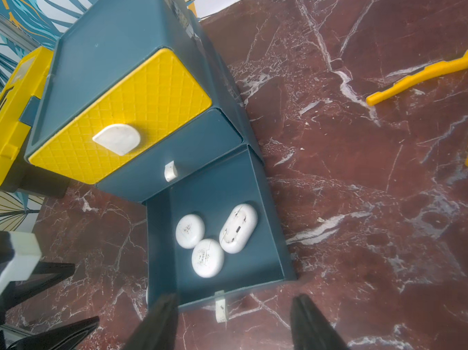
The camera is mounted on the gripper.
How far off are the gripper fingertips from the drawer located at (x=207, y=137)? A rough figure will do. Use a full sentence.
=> The gap between the jaw tips and the drawer located at (x=207, y=137) is about 20 cm.
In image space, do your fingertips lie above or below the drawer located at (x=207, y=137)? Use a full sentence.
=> In the picture, the fingertips are below the drawer located at (x=207, y=137).
